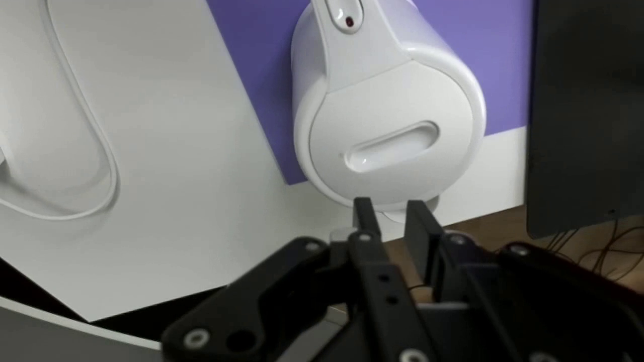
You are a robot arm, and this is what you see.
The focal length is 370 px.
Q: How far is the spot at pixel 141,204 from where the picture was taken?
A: 48.8 centimetres
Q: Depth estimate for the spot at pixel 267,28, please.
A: 35.7 centimetres
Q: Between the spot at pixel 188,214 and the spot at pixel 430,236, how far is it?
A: 42.9 centimetres
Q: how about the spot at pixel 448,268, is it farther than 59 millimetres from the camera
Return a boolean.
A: true
